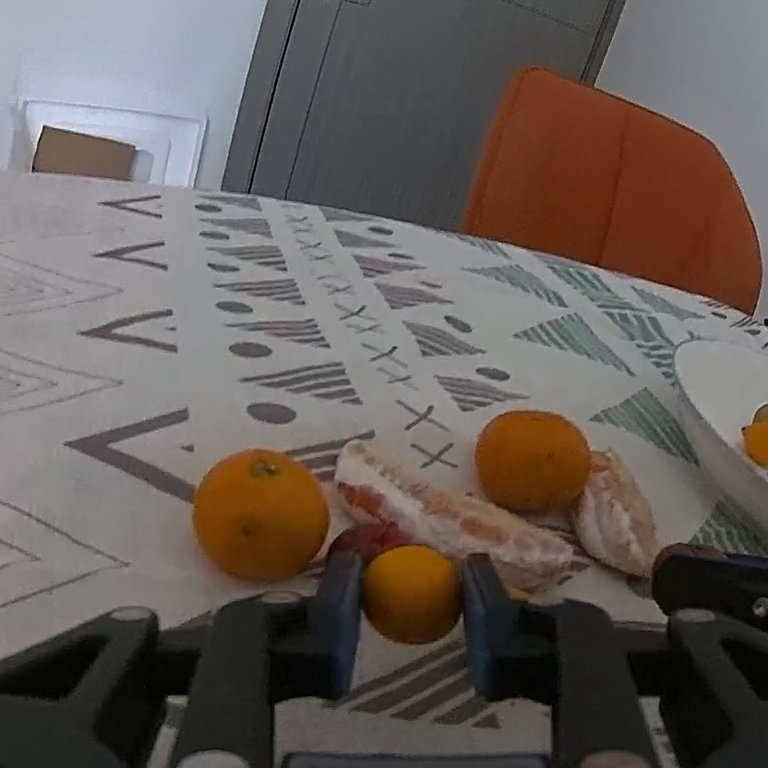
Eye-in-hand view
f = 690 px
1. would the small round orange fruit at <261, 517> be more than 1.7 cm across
yes
